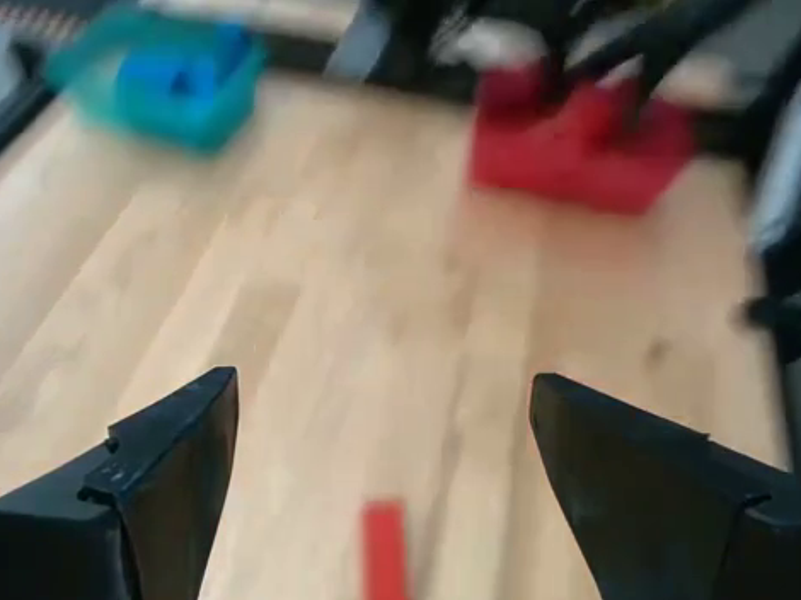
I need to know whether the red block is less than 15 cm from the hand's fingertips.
no
